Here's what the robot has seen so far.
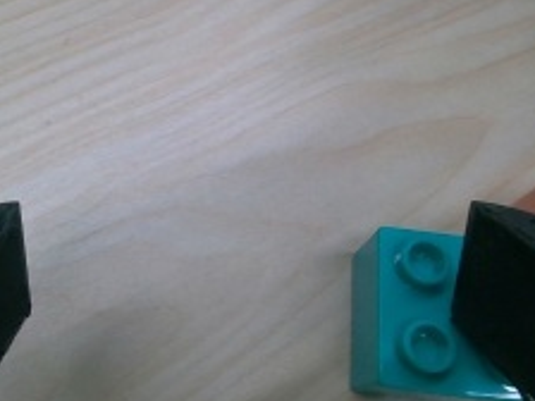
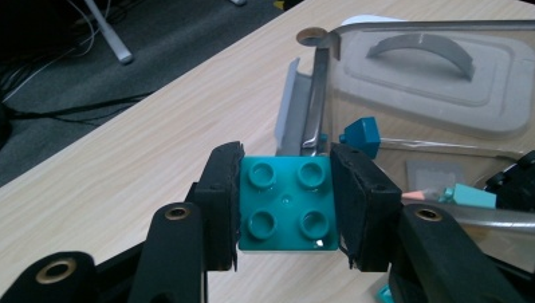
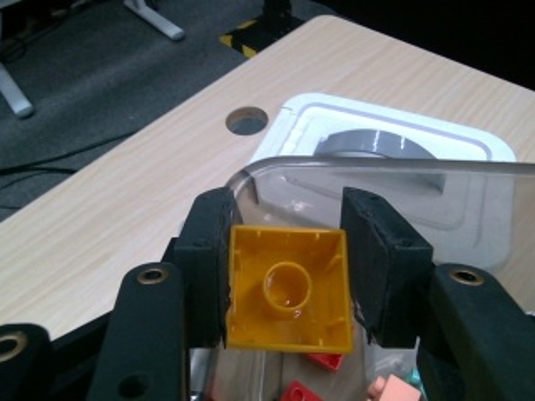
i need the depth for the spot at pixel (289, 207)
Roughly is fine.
231 millimetres
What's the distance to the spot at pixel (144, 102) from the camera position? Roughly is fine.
1444 millimetres
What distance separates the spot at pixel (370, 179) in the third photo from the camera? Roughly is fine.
213 millimetres
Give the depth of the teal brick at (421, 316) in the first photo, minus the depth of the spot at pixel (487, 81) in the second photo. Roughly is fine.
-241 millimetres
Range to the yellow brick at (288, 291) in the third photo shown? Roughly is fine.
97 millimetres
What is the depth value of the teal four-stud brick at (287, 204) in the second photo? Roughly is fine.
97 millimetres
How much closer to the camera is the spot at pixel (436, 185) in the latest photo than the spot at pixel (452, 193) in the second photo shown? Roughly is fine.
34 millimetres
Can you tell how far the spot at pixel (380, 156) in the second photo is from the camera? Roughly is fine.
314 millimetres
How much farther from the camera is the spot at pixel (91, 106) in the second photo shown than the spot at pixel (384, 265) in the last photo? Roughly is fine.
1300 millimetres
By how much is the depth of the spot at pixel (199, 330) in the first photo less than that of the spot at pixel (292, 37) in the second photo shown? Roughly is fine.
341 millimetres
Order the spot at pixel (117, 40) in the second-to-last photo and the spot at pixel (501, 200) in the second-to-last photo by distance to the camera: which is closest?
The spot at pixel (501, 200) in the second-to-last photo
